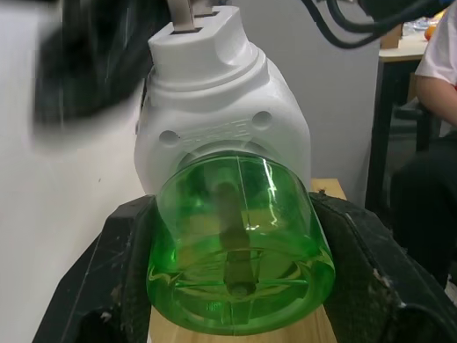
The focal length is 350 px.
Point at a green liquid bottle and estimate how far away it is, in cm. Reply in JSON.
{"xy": [242, 260], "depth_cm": 7.4}
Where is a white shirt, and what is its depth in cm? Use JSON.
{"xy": [454, 54], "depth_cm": 89.9}
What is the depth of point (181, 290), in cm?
7.7
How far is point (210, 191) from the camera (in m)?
0.082
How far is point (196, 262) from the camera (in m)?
0.074
